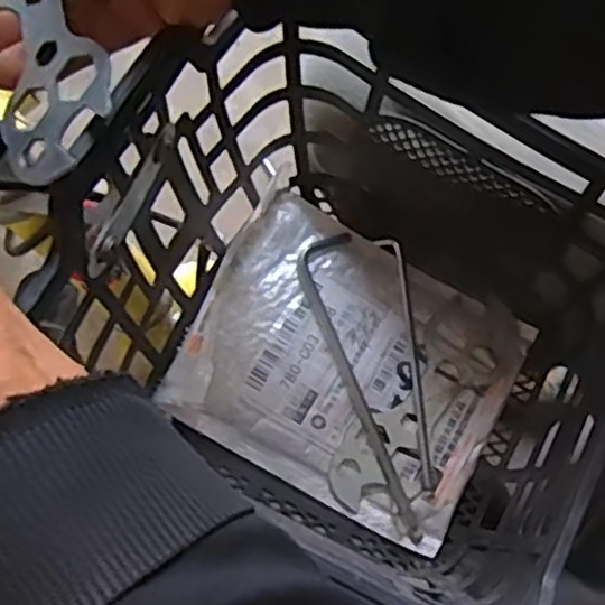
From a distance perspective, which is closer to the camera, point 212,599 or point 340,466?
point 212,599

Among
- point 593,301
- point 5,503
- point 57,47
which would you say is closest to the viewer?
point 5,503

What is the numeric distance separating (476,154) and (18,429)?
0.694 ft

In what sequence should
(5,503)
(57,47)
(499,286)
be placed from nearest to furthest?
1. (5,503)
2. (57,47)
3. (499,286)

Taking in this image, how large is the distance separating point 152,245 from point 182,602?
179 millimetres

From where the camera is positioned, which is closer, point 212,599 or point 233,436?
point 212,599

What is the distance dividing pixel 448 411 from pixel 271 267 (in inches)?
4.46

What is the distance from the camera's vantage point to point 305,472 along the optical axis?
0.37 metres

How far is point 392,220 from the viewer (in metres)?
0.40

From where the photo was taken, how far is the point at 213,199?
35.9 centimetres

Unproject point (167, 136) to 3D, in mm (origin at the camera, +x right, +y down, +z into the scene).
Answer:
(-50, -63, 300)

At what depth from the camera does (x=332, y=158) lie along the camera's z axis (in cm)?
38.5

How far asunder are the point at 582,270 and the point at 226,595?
0.743 feet

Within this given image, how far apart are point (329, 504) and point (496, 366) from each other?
0.11m

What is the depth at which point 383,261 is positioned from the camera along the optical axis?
405mm

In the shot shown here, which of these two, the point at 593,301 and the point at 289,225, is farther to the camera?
the point at 289,225

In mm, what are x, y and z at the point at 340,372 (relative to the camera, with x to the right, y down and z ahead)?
(18, 34, 379)

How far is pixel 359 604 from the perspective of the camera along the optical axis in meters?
0.21

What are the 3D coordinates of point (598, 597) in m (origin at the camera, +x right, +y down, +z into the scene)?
(0.148, 0.148, 0.379)

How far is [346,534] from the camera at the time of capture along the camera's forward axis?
0.36 metres

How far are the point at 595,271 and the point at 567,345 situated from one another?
0.141ft

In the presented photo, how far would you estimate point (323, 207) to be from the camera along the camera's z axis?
1.366 feet

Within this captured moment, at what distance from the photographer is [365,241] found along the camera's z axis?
406 mm
